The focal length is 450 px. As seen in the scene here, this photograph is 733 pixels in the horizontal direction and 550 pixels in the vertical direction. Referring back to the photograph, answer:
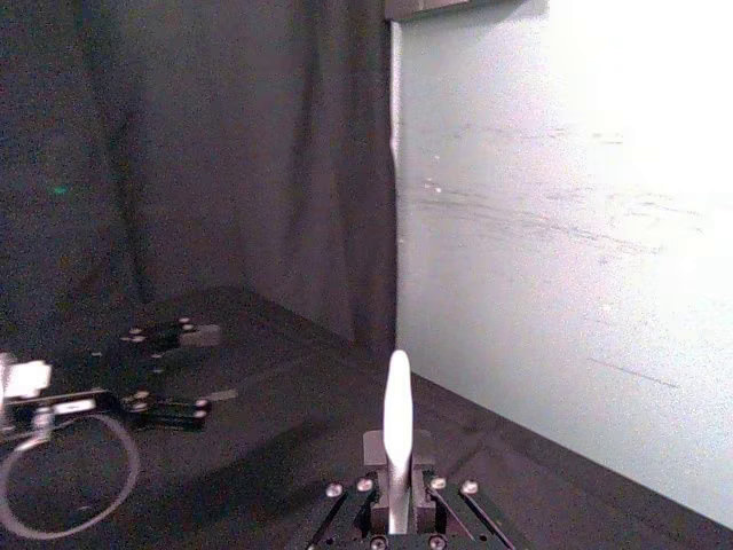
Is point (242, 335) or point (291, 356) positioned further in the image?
point (242, 335)

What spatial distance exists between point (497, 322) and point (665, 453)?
1.030ft

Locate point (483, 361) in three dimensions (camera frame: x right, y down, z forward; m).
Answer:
(0.226, 0.164, 0.860)

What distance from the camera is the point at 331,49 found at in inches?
31.22

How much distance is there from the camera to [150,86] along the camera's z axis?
0.696 metres

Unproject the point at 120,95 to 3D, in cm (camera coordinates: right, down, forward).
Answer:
(-37.1, -27.3, 67.8)

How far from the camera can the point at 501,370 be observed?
0.837 m

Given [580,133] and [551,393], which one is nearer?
[580,133]

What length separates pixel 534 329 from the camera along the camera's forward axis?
2.524 ft

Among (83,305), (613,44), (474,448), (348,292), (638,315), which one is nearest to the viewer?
(474,448)

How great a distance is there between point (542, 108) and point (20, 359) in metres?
0.833

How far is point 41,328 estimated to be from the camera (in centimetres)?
70.6

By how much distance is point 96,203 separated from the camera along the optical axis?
2.316ft

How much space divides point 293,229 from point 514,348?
472 mm

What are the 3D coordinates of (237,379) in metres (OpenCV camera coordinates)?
(-0.159, 0.129, 0.560)

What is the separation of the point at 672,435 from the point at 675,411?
39 millimetres

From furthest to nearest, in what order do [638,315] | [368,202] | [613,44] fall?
[368,202] > [638,315] > [613,44]

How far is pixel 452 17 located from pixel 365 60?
16.4 cm

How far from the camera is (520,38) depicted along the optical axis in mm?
672

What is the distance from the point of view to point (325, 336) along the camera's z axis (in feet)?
2.221

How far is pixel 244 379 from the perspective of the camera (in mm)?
560

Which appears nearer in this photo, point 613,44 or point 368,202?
point 613,44

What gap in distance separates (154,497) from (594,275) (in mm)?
633
